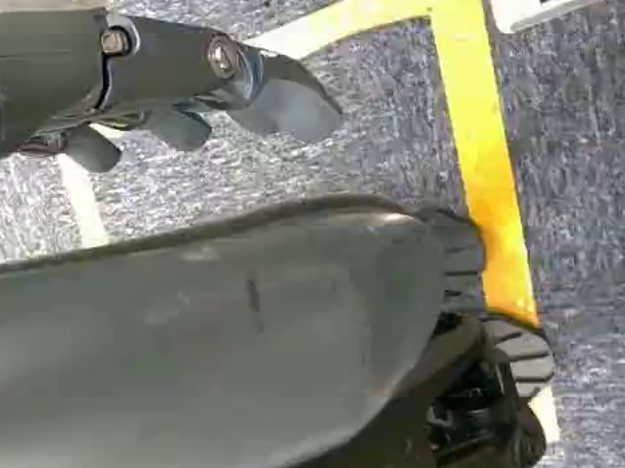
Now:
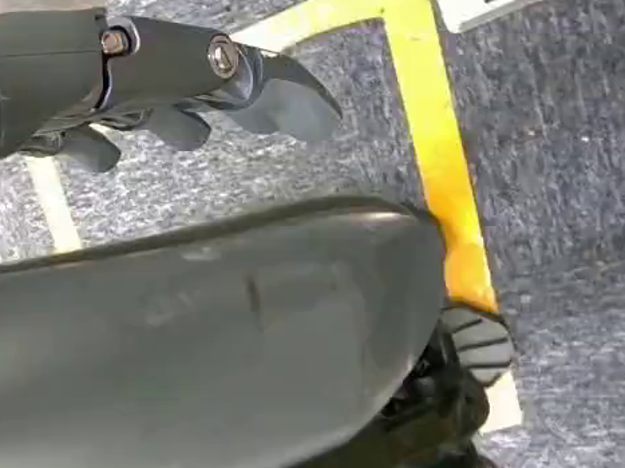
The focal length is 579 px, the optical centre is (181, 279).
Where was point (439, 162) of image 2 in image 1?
[483, 168]
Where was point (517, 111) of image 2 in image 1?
[569, 117]
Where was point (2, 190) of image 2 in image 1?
[30, 183]
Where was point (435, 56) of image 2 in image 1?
[484, 58]
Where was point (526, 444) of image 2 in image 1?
[563, 462]
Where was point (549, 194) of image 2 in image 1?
[600, 205]
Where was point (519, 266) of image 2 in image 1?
[564, 279]
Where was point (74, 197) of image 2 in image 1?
[102, 192]
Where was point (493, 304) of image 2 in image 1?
[533, 316]
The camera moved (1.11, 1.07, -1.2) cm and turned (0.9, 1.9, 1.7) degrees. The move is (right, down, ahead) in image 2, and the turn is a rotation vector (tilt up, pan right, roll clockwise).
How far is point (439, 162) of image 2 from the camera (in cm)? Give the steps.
Match in image 1: (483, 168)
Lens distortion: small
Corrected for the turn = (483, 168) rotated by (-0.9, -1.9, -1.7) degrees = (455, 171)
Disparity in x = 455 - 439 = 16 px
Pixels from centre = 455 - 181 = 274 px
Depth = (focal length × move right - pixels from centre × move ahead) / disparity = (579 × 1.11 - 274 × (-1.2)) / 16 = (642.69 - (-328.8)) / 16 = 971.49 / 16 = 60.7 cm
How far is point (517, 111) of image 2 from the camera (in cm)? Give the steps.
Match in image 1: (569, 117)
Lens distortion: small
Corrected for the turn = (569, 117) rotated by (-0.9, -1.9, -1.7) degrees = (536, 119)
Disparity in x = 536 - 517 = 19 px
Pixels from centre = 536 - 181 = 355 px
Depth = (focal length × move right - pixels from centre × move ahead) / disparity = (579 × 1.11 - 355 × (-1.2)) / 19 = (642.69 - (-426)) / 19 = 1068.69 / 19 = 56.2 cm
